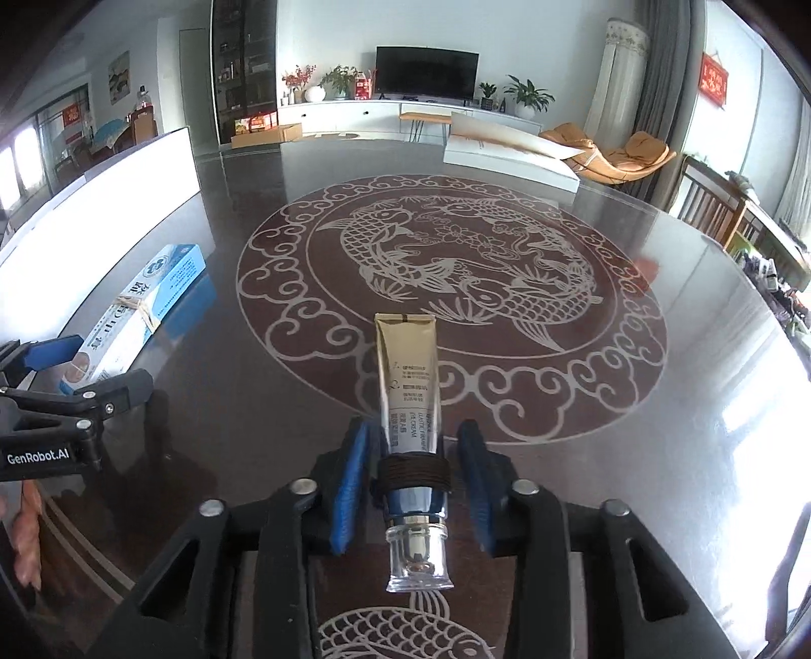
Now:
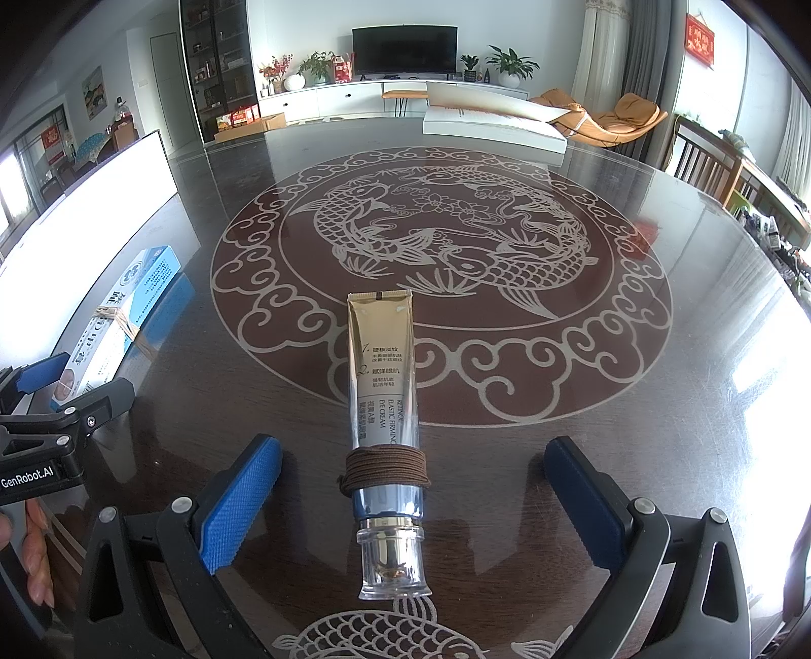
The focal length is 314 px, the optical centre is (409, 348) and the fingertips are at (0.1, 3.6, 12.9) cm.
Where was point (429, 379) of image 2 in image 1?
[450, 398]
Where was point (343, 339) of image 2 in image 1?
[371, 355]
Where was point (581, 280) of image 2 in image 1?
[586, 317]
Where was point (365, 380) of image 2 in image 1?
[396, 394]
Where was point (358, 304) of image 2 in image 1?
[385, 324]
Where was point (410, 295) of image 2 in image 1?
[433, 320]
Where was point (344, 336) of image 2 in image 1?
[372, 352]
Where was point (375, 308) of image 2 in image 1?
[401, 329]
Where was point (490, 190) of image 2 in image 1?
[506, 226]
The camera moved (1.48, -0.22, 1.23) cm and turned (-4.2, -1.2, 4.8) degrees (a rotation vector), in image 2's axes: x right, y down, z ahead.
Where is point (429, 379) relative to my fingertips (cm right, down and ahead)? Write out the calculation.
Match in image 1: (450, 398)
Lens distortion: small
Corrected for the turn = (450, 398) rotated by (4.2, 1.2, -4.8) degrees = (459, 371)
Disparity in x = 459 - 429 = 30 px
Pixels from centre = 459 - 409 = 50 px
Depth = (focal length * move right - pixels from centre * move ahead) / disparity = (314 * 1.48 - 50 * 1.23) / 30 = (464.72 - 61.5) / 30 = 403.22 / 30 = 13.4 cm
Right of the camera = (x - centre x) * depth / focal length = (429 - 409) * 13.4 / 314 = 0.9 cm
Down from the camera = (y - centre y) * depth / focal length = (379 - 348) * 13.4 / 314 = 1.3 cm
Offset = (right, down, depth) - fingertips = (0.9, 1.3, 13.4) - (0.1, 3.6, 12.9) = (0.8, -2.3, 0.5) cm
Between the fingers? no
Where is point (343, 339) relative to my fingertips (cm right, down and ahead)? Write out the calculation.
Match in image 1: (371, 355)
Lens distortion: small
Corrected for the turn = (371, 355) rotated by (4.2, 1.2, -4.8) degrees = (377, 335)
Disparity in x = 377 - 343 = 34 px
Pixels from centre = 377 - 409 = -32 px
Depth = (focal length * move right - pixels from centre * move ahead) / disparity = (314 * 1.48 - (-32) * 1.23) / 34 = (464.72 - (-39.36)) / 34 = 504.08 / 34 = 14.8 cm
Right of the camera = (x - centre x) * depth / focal length = (343 - 409) * 14.8 / 314 = -3.1 cm
Down from the camera = (y - centre y) * depth / focal length = (339 - 348) * 14.8 / 314 = -0.4 cm
Offset = (right, down, depth) - fingertips = (-3.1, -0.4, 14.8) - (0.1, 3.6, 12.9) = (-3.2, -4.0, 1.9) cm
Between the fingers? no
